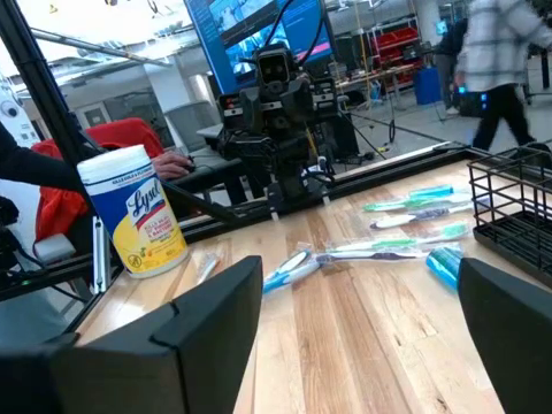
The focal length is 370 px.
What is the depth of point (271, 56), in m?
0.58
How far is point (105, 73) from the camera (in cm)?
472.5
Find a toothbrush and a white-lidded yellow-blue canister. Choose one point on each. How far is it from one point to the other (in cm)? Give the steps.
Toothbrush: pixel (454, 230), depth ≈ 50.4 cm
White-lidded yellow-blue canister: pixel (120, 177), depth ≈ 58.7 cm
Difference across the image ≈ 50.6 cm
Depth difference = 58.7 − 50.4 = 8.3 cm
Straight-line distance = √(difference across the image² + depth difference²) = √(50.6² + 8.3²) = 51.3 cm
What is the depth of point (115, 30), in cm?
455.0
